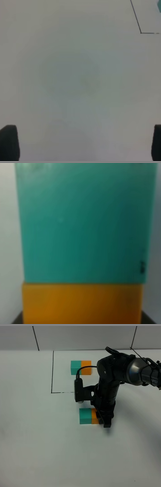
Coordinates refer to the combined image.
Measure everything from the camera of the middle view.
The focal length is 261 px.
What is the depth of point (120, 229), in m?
0.088
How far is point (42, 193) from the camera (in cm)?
8.4
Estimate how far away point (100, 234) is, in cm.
8.8
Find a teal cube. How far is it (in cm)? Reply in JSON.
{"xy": [85, 220], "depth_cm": 8.7}
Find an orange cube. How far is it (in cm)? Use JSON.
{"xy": [81, 319], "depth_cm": 9.8}
